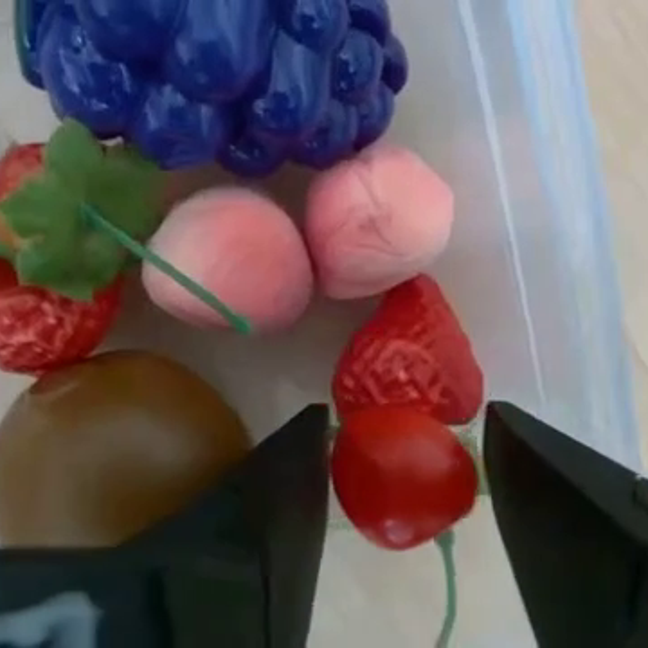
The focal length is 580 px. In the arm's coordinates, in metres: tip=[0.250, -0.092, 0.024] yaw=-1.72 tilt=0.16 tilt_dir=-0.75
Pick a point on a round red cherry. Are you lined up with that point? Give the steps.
Round red cherry: at (402, 472)
Where the gripper would land: (405, 427)
Offset right in the image ≈ -0.003 m
Offset up in the image ≈ -0.002 m
Image right, in the arm's axes = (cos(yaw), sin(yaw)) = (cos(-1.72), sin(-1.72)) = (-0.149, -0.989)
Image up, in the arm's axes = (-sin(yaw), cos(yaw)) = (0.989, -0.149)
Move = offset right * image right + offset up * image up = -0.003 * (-0.149, -0.989) + (-0.002) * (0.989, -0.149) = (-0.002, 0.003) m
Target = tip + move = (0.250, -0.092) + (-0.002, 0.003) = (0.248, -0.089) m
Length of the move = sqrt((-0.002)^2 + 0.003^2) = 0.004 m
Lined up (within 0.02 m)? 0.004 < 0.02, so yes
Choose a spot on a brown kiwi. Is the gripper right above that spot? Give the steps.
Brown kiwi: at (116, 452)
Where the gripper would land: (405, 427)
Offset right in the image ≈ -0.051 m
Offset up in the image ≈ 0.000 m
Image right, in the arm's axes = (cos(yaw), sin(yaw)) = (cos(-1.72), sin(-1.72)) = (-0.149, -0.989)
Image up, in the arm's axes = (-sin(yaw), cos(yaw)) = (0.989, -0.149)
Move = offset right * image right + offset up * image up = -0.051 * (-0.149, -0.989) + 0.000 * (0.989, -0.149) = (0.008, 0.050) m
Target = tip + move = (0.250, -0.092) + (0.008, 0.050) = (0.258, -0.042) m
Length of the move = sqrt(0.008^2 + 0.050^2) = 0.051 m
Lined up (within 0.02 m)? 0.051 >= 0.02, so no
